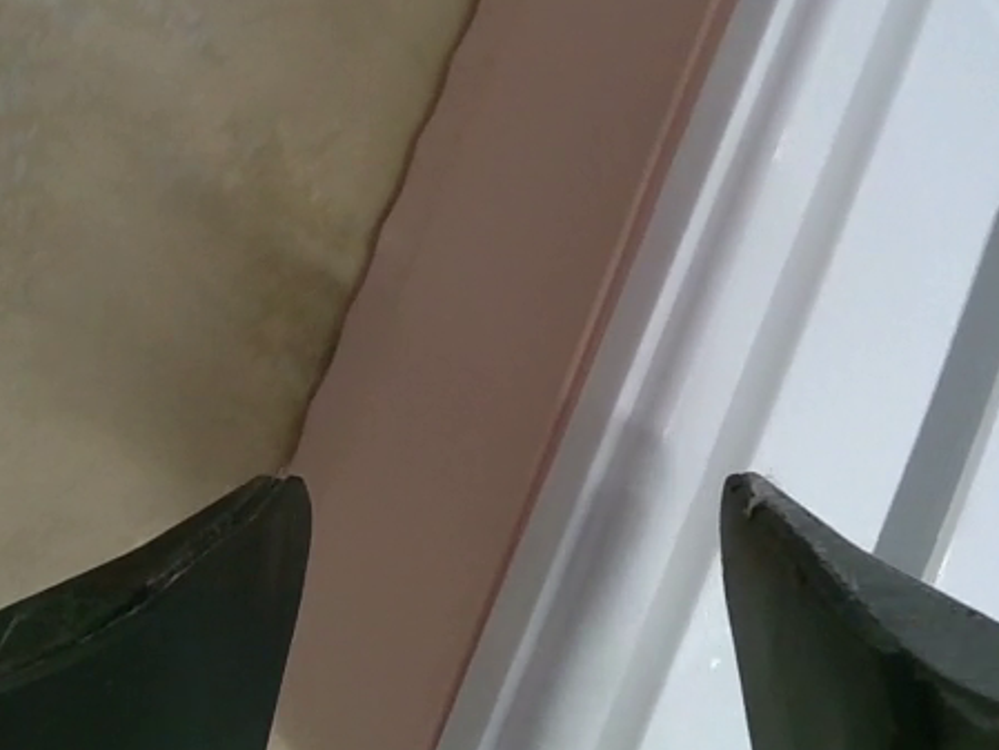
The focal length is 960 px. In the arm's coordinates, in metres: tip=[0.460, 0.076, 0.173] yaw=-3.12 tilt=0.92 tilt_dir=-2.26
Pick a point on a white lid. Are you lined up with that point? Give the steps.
White lid: pixel (931, 168)
Going straight down, the gripper lands at: (164, 342)
Gap right in the image ≈ 0.118 m
Gap up in the image ≈ 0.049 m
Image right, in the arm's axes = (cos(yaw), sin(yaw)) = (cos(-3.12), sin(-3.12)) = (-1.000, -0.022)
Image up, in the arm's axes = (-sin(yaw), cos(yaw)) = (0.022, -1.000)
Move = gap right * image right + gap up * image up = 0.118 * (-1.000, -0.022) + 0.049 * (0.022, -1.000) = (-0.117, -0.052) m
Target = tip + move = (0.460, 0.076) + (-0.117, -0.052) = (0.343, 0.024) m
Distance to move = sqrt((-0.117)^2 + (-0.052)^2) = 0.128 m
Lined up (within 0.02 m)? 0.128 >= 0.02, so no
